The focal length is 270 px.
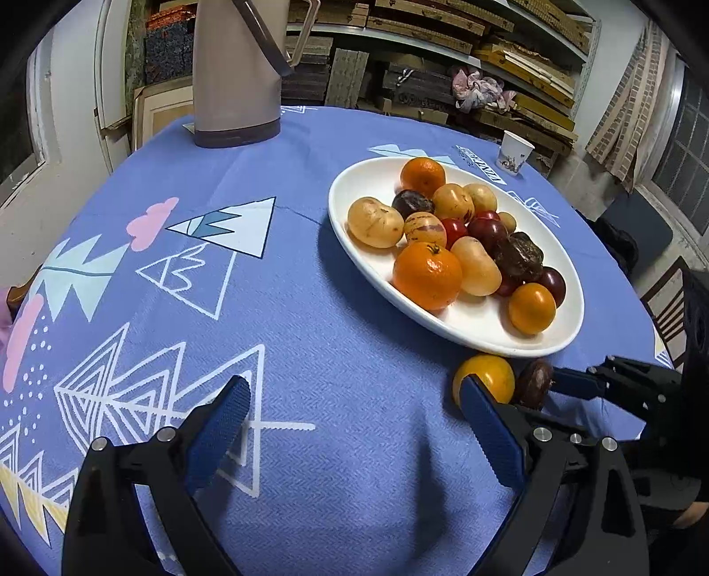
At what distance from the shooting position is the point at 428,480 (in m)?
0.119

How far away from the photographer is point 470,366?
0.140m

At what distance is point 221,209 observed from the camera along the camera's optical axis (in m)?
0.233

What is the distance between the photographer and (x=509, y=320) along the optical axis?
18.9 centimetres

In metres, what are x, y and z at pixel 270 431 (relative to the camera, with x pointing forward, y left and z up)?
(0.125, 0.044, -0.067)

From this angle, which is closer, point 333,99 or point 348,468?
point 348,468

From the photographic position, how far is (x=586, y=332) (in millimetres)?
209

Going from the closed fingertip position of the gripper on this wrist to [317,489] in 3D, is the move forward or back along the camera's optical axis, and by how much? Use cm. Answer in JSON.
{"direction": "back", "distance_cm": 2.0}

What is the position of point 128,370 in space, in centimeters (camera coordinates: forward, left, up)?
(12.3, 14.3, -4.3)

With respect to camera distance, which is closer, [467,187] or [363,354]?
[363,354]

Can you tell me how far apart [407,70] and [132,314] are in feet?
4.759

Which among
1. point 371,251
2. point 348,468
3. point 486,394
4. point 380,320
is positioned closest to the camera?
point 486,394

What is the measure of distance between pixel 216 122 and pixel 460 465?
1.610 feet

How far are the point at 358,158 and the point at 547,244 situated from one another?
0.274 m

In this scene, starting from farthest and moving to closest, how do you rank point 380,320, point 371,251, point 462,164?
point 462,164
point 371,251
point 380,320

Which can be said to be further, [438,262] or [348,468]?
[438,262]

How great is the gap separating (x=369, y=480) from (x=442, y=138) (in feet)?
2.073

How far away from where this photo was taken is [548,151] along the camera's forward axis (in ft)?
3.839

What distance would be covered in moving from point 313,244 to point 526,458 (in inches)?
8.00

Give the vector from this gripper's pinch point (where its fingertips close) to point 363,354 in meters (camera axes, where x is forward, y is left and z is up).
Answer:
(0.033, -0.005, 0.003)

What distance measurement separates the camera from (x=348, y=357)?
0.160 metres

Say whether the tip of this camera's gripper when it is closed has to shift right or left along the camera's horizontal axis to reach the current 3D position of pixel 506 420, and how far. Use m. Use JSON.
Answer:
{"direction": "right", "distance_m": 0.052}

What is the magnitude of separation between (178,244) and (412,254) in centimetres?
19.2

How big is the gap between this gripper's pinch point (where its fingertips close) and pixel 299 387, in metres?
0.036

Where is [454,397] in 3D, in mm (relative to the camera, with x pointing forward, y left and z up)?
(145, -58, -56)

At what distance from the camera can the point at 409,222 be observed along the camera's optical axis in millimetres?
188

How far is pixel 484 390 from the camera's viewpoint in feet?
0.323
